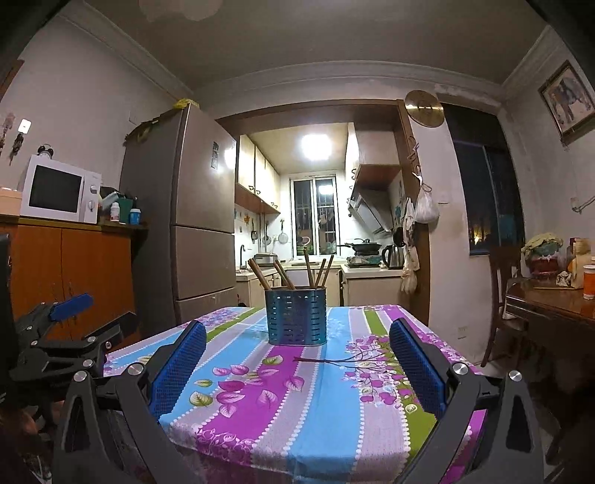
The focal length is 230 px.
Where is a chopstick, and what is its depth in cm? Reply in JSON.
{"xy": [259, 274], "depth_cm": 54.3}
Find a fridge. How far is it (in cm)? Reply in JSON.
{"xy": [178, 165], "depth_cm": 94.6}
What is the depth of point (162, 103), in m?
1.37
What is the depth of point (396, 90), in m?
1.38
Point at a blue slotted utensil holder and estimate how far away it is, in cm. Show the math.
Pixel: (296, 315)
Edges: (267, 317), (326, 316)
Size in pixels = √((326 − 267)² + (317 − 316)²) = 59 px
Physical size ≈ 14.2 cm
Depth = focal length × physical size ÷ size in pixels = 230 × 14.2 ÷ 59 = 55.4 cm
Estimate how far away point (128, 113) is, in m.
1.05
